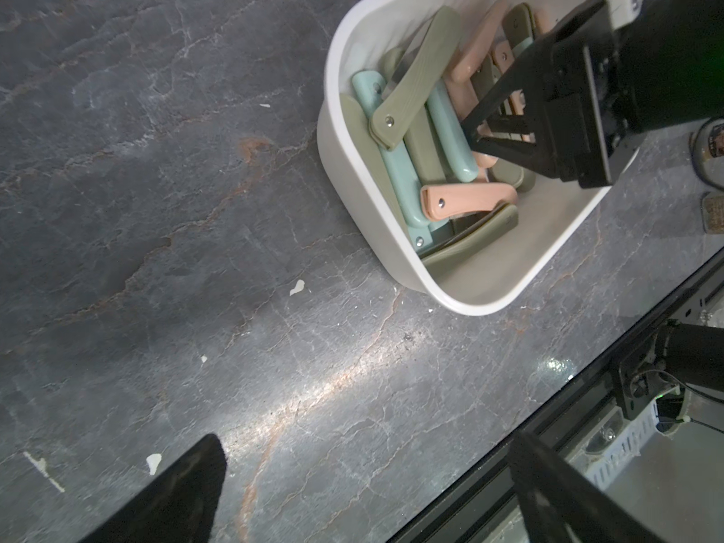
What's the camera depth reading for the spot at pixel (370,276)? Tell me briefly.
Approximately 21.4 cm.
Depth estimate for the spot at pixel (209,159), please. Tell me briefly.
Close to 17.3 cm.
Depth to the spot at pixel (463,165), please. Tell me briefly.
Maybe 20.8 cm.
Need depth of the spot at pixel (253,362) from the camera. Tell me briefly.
About 18.4 cm.
